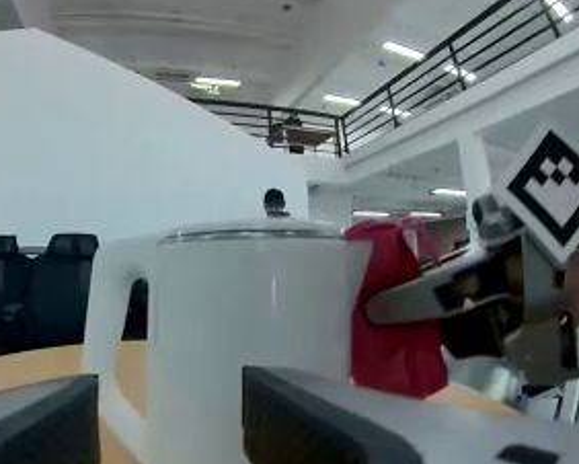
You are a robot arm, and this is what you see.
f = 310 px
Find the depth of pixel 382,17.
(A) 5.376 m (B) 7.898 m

(A) 5.376 m

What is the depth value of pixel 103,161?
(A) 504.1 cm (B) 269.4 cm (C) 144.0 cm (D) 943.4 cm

(B) 269.4 cm

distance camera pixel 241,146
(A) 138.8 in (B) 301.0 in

(A) 138.8 in

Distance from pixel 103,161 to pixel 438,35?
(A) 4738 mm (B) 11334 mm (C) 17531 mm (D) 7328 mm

(D) 7328 mm

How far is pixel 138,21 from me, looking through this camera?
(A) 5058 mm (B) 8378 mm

(A) 5058 mm

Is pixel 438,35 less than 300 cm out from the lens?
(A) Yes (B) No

(B) No

